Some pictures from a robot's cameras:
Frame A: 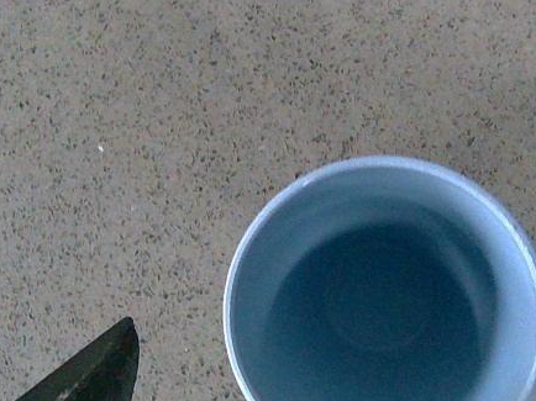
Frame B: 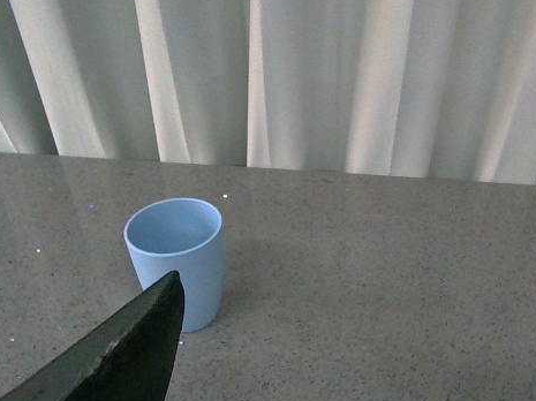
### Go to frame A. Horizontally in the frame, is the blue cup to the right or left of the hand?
right

